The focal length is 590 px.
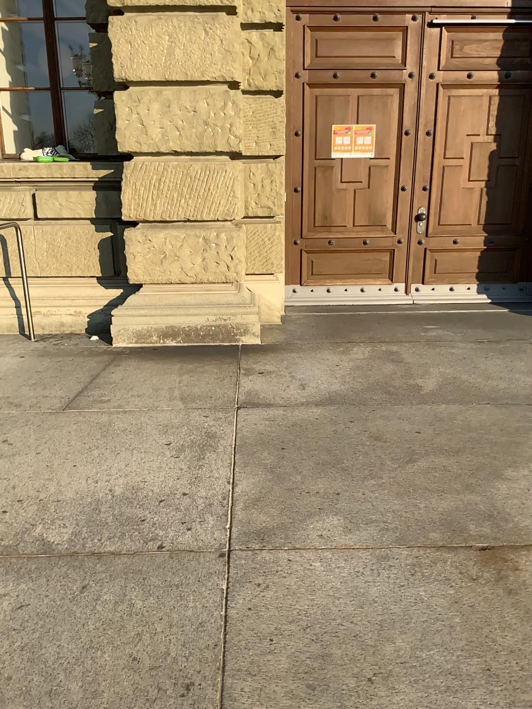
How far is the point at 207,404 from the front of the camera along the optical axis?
11.6 ft

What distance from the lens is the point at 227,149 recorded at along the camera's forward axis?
4.53 metres

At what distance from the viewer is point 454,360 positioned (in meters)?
4.24

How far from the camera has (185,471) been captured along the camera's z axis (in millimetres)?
2764

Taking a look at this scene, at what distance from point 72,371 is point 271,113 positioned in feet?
8.56

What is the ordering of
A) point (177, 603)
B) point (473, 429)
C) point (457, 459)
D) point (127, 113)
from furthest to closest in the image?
point (127, 113)
point (473, 429)
point (457, 459)
point (177, 603)

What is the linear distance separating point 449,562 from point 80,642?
1258 mm

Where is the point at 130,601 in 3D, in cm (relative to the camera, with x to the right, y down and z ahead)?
(-44, 83, 191)

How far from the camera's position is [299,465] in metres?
2.81

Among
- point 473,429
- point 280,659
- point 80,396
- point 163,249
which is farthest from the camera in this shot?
point 163,249

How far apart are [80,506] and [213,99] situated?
3.25 m

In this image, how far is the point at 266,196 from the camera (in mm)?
4793

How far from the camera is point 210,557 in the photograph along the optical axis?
2.14 m

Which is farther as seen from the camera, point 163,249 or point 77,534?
point 163,249

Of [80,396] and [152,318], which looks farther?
[152,318]

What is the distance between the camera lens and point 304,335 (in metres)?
4.89

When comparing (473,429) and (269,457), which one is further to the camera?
(473,429)

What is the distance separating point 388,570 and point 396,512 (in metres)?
0.39

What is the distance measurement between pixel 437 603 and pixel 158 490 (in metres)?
1.26

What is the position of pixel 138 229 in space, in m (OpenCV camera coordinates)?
(-1.02, -0.95, 4.76)

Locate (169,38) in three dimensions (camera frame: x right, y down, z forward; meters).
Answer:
(-0.71, -2.27, 4.33)

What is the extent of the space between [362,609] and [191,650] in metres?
0.55

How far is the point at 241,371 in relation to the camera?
13.5 feet
